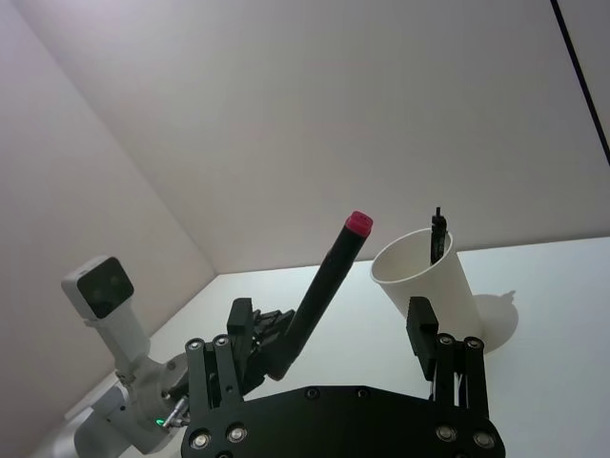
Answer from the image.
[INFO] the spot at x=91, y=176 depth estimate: 93.2 cm
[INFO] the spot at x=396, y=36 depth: 41.4 cm
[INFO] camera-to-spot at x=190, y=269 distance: 106.9 cm
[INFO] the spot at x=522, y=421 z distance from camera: 29.2 cm
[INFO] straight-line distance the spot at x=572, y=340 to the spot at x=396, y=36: 35.1 cm
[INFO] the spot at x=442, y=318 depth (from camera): 35.5 cm
